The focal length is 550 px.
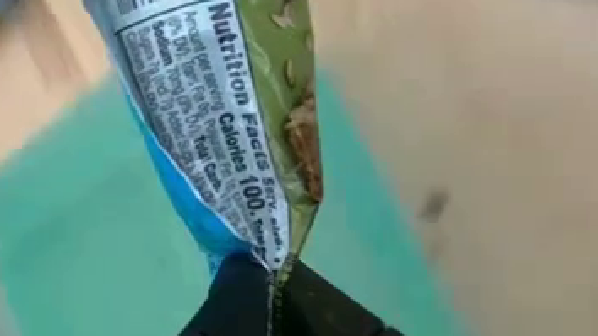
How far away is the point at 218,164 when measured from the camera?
0.303 ft

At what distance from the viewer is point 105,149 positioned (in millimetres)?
262

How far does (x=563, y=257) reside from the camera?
19.4 centimetres

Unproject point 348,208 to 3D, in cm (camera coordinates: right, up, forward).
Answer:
(1.9, -1.6, 21.9)

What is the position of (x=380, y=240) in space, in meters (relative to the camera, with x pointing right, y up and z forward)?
(0.030, -0.028, 0.216)

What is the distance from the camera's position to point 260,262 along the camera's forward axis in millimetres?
95

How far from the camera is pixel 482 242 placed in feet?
0.664

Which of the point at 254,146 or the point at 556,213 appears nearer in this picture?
the point at 254,146

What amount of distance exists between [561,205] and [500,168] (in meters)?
0.022

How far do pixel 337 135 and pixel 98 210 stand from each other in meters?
0.132

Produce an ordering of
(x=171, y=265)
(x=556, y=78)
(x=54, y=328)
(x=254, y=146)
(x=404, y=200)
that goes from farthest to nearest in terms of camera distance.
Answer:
1. (x=54, y=328)
2. (x=171, y=265)
3. (x=404, y=200)
4. (x=556, y=78)
5. (x=254, y=146)

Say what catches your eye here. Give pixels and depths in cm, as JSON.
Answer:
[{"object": "granola bar", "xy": [220, 65], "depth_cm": 9.0}]

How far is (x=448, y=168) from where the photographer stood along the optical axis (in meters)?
0.203

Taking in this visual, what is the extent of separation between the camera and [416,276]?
21.2 cm

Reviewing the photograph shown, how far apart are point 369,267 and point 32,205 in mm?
189

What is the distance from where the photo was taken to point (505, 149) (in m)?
0.196

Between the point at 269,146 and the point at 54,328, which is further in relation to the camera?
the point at 54,328

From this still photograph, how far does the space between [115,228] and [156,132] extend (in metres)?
0.190
